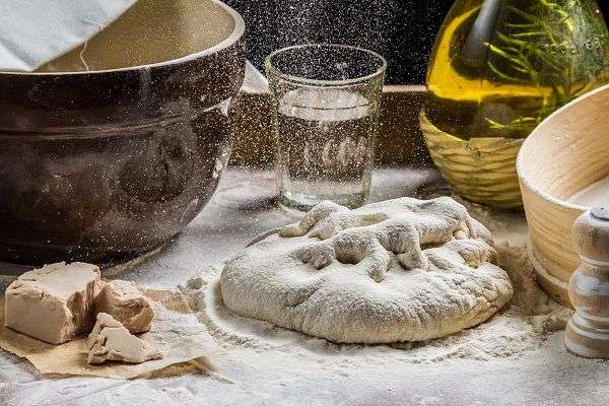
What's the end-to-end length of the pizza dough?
Approx. 0.18 m.

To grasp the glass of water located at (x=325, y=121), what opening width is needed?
Approx. 0.08 m.

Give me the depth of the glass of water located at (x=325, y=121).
Approx. 1.40 m.

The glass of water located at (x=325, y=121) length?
Approx. 0.12 m.

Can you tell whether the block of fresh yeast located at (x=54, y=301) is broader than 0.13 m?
No.

